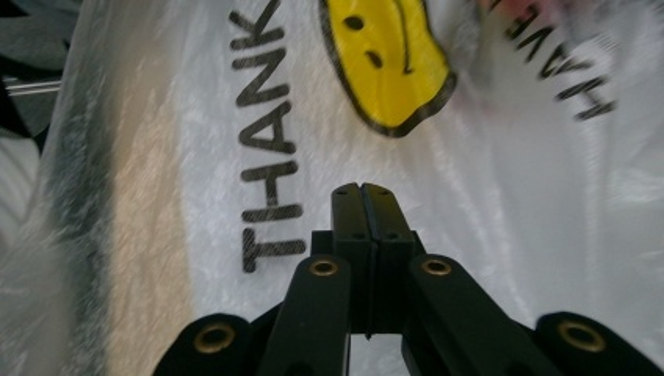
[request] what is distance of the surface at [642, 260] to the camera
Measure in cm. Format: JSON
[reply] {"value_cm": 15.8}
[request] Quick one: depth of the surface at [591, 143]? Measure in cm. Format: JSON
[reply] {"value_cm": 17.8}
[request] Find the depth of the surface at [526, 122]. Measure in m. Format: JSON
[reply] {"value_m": 0.181}
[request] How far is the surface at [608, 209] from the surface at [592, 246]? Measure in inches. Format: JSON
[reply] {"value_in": 0.9}
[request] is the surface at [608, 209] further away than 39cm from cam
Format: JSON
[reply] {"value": false}
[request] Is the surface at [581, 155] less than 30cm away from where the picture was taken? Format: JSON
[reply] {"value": true}
